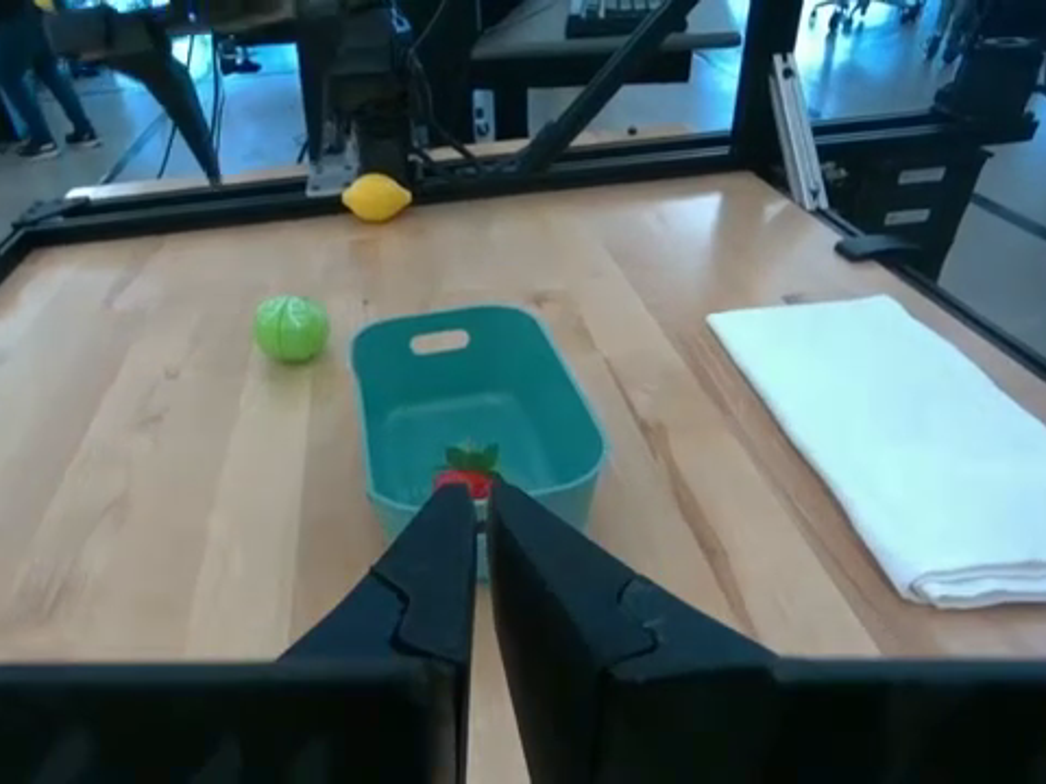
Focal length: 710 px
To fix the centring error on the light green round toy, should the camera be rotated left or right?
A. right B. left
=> B
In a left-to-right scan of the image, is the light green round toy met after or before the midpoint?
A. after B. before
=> B
